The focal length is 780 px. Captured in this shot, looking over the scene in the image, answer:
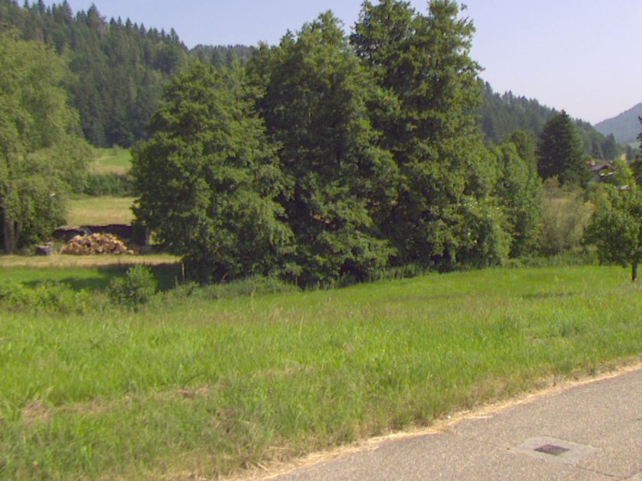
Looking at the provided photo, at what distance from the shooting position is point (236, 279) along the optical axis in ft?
164

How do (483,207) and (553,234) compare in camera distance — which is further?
(553,234)

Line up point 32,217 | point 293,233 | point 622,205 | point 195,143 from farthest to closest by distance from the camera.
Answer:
1. point 32,217
2. point 293,233
3. point 195,143
4. point 622,205

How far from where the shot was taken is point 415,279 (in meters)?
50.7

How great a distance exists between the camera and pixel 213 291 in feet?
155

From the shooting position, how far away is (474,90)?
57275mm

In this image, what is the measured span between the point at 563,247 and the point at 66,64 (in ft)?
146

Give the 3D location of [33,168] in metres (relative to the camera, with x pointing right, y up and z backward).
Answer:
(-25.28, 6.11, -67.43)

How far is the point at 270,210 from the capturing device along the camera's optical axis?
156ft

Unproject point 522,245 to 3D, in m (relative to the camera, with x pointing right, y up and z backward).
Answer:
(14.88, -0.36, -57.98)

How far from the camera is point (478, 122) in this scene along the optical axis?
5635 centimetres

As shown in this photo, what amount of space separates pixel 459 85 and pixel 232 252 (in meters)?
22.0

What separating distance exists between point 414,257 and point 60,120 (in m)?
33.9

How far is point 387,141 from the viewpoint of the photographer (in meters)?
54.2

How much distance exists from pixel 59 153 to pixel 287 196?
25.2 meters

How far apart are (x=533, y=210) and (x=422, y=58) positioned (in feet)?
44.7

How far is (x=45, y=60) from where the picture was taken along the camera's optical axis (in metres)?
67.4

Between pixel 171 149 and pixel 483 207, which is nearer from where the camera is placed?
pixel 171 149

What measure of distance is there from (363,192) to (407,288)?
33.1 feet

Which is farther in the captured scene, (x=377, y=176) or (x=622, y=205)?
(x=377, y=176)

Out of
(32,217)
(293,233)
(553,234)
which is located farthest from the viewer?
(32,217)

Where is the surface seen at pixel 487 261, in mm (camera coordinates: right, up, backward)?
(11673, -1417, -55046)

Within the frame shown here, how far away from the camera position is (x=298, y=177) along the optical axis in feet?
171
